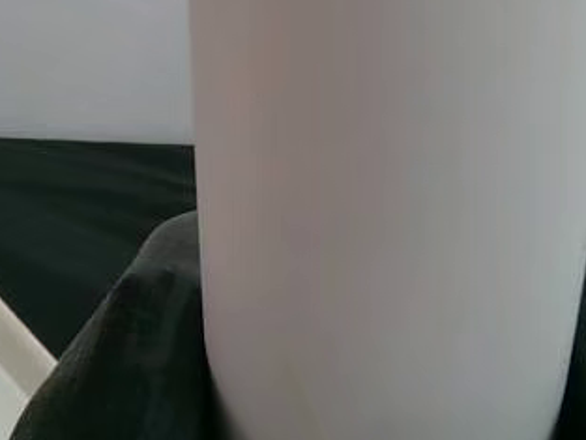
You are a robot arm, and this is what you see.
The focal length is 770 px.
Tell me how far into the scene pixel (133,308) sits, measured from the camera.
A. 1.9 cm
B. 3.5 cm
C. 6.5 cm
C.
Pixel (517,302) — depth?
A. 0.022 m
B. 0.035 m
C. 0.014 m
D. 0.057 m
D.
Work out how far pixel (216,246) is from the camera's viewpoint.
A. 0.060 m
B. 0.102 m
A.
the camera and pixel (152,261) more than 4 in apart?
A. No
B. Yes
A.
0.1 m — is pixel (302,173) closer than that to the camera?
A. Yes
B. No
A.
